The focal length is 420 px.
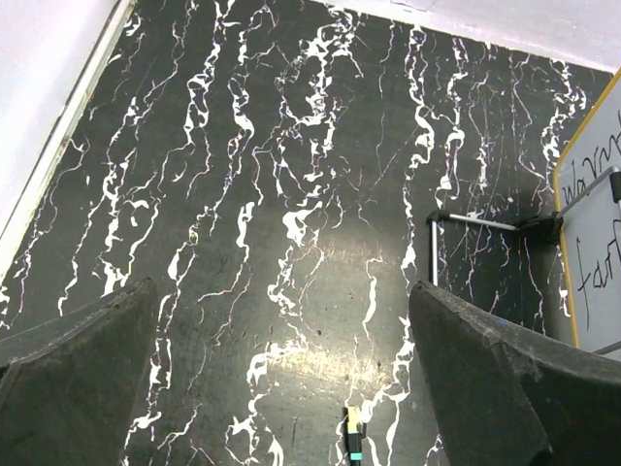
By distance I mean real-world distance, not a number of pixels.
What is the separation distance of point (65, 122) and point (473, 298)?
0.480 meters

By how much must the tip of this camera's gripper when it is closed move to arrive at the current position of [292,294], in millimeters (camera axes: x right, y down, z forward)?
(-8, 41, 264)

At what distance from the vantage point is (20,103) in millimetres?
411

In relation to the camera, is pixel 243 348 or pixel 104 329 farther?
pixel 243 348

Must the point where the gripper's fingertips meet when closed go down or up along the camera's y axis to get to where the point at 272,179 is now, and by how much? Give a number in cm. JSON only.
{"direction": "up", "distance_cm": 7.8}

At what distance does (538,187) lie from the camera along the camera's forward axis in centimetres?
51.7

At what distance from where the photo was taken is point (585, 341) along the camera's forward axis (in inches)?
15.09

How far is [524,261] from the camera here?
472mm

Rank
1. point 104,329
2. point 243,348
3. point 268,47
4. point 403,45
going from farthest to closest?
1. point 403,45
2. point 268,47
3. point 243,348
4. point 104,329

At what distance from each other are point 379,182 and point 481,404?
400mm

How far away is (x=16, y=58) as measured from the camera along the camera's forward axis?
39.4 centimetres

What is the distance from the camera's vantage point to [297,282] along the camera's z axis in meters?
0.418

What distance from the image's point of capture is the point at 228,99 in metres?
0.494

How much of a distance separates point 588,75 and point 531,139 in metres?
0.172

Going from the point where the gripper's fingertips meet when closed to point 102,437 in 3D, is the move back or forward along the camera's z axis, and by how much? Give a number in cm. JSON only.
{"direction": "back", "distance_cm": 4.8}

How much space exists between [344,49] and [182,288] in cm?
37.6

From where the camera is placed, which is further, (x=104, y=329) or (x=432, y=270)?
(x=432, y=270)

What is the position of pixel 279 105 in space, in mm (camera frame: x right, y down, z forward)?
(-37, -153, 503)

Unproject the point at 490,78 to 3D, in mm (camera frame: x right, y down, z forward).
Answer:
(244, -210, 580)

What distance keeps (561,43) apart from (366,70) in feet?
0.972

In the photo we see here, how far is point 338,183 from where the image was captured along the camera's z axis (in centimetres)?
47.2

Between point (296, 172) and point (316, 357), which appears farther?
point (296, 172)

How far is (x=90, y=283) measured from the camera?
1.257 ft

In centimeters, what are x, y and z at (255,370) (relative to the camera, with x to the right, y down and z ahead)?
(-5.0, 12.5, 37.9)

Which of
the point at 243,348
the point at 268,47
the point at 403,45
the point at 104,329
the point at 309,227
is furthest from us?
the point at 403,45

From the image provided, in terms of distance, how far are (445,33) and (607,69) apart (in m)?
0.244

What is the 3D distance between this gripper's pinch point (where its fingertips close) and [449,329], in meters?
0.059
